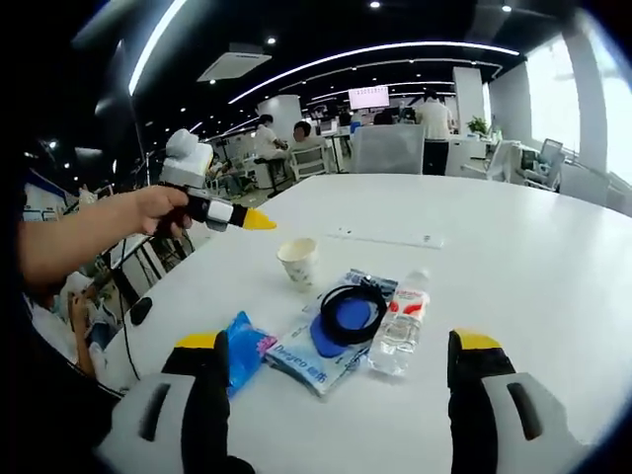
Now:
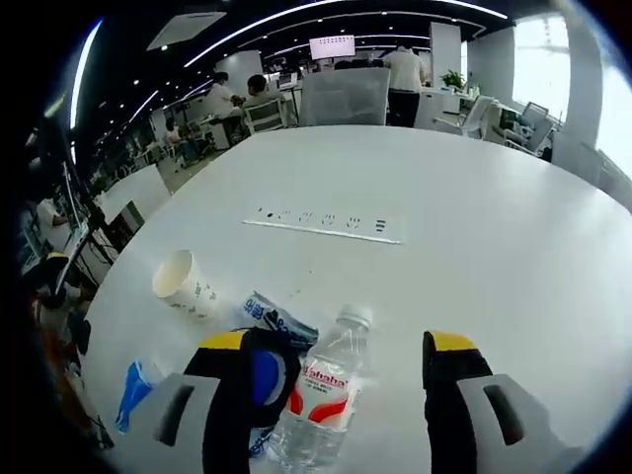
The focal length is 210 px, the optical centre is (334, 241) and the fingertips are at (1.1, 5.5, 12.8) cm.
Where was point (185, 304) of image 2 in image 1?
[303, 271]
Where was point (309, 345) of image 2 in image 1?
[393, 289]
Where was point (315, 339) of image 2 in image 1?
[396, 286]
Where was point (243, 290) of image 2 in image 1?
[338, 271]
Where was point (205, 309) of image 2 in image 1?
[313, 279]
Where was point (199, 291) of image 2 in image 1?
[315, 264]
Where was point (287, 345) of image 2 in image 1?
[379, 292]
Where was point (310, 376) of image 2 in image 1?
[401, 293]
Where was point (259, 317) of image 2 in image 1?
[357, 281]
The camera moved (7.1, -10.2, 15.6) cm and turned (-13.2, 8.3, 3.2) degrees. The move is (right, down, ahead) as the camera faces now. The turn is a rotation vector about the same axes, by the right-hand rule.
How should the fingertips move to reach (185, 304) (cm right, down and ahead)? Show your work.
Match in image 1: (303, 271)
Lens distortion: too large to triangulate
Depth: about 19.4 cm
Right of the camera: about -17.8 cm
Down from the camera: about 7.5 cm
Offset = (right, down, depth) - fingertips = (-17.8, 7.5, 19.4) - (1.1, 5.5, 12.8) = (-18.9, 2.0, 6.6) cm
Between the fingers? no
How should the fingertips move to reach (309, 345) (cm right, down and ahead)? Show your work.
Match in image 1: (393, 289)
Lens distortion: small
Corrected for the turn = (393, 289) rotated by (13.2, -8.3, -3.2) degrees = (361, 237)
Parallax in y = 237 - 345 = -108 px
Pixels from centre = 237 - 241 = -4 px
Depth = (focal length * move down - pixels from centre * move ahead) / parallax = (210 * (-10.2) - (-4) * 15.6) / (-108) = (-2142 - (-62.4)) / (-108) = -2079.6 / (-108) = 19.3 cm
Right of the camera: about -2.6 cm
Down from the camera: about 10.5 cm
Offset = (right, down, depth) - fingertips = (-2.6, 10.5, 19.3) - (1.1, 5.5, 12.8) = (-3.7, 5.0, 6.5) cm
Between the fingers? no
